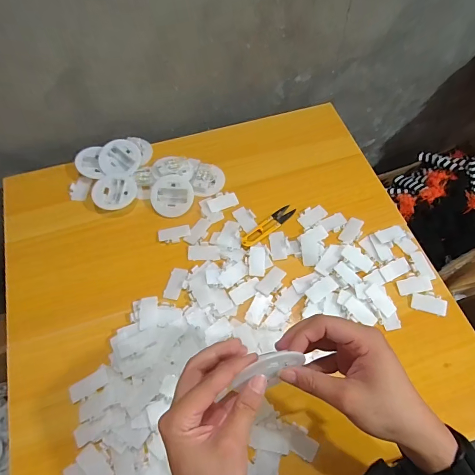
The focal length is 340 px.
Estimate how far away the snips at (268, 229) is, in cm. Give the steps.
Edges: (243, 247), (294, 208)
Real size: about 10.0 cm
Size in the image = sqrt((294 - 243)^2 + (247 - 208)^2) = 64 px
Distance = focal length * real size / size in the image = 340 * 10.0 / 64 = 53.1 cm
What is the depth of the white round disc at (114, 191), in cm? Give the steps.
Edges: (90, 193), (137, 193)
Real size: about 7.5 cm
Size in the image = 137 - 90 = 47 px
Distance = focal length * real size / size in the image = 340 * 7.5 / 47 = 54.3 cm
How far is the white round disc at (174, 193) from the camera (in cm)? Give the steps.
Edges: (149, 195), (194, 195)
Real size: about 7.1 cm
Size in the image = 194 - 149 = 45 px
Distance = focal length * real size / size in the image = 340 * 7.1 / 45 = 53.6 cm
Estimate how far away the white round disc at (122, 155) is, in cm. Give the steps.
Edges: (98, 158), (142, 158)
Real size: about 7.2 cm
Size in the image = 142 - 98 = 44 px
Distance = focal length * real size / size in the image = 340 * 7.2 / 44 = 55.6 cm
